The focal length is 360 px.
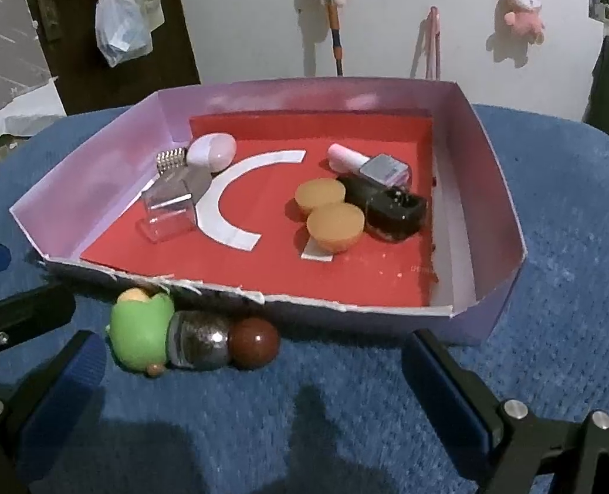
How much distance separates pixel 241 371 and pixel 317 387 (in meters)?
0.041

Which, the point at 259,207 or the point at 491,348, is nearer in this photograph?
the point at 491,348

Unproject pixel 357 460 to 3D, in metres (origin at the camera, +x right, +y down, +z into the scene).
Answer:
(0.027, 0.097, 0.143)

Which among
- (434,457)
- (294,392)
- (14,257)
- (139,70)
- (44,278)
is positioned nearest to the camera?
(434,457)

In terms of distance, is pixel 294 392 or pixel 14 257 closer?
pixel 294 392

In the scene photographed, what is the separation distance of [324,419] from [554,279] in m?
0.175

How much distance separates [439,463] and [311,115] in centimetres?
30.3

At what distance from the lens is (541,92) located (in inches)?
45.89

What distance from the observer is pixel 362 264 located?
227 mm

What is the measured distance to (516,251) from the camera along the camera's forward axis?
0.139m

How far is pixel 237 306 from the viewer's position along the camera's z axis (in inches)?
7.09

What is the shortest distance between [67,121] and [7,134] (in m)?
0.264

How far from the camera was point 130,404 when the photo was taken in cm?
16.6

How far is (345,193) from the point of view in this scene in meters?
0.264

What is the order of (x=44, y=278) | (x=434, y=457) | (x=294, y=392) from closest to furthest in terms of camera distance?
(x=434, y=457)
(x=294, y=392)
(x=44, y=278)

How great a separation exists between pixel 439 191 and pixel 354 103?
4.60 inches

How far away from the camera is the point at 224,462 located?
0.475 feet

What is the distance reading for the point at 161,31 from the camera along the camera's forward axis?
3.880 ft

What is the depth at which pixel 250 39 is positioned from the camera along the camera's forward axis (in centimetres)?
135.5

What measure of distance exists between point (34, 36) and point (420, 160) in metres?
0.969

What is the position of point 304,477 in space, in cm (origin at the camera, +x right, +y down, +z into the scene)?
(0.4, 10.4, 13.8)

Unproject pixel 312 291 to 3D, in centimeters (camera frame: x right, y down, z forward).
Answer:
(0.5, 2.7, 21.6)
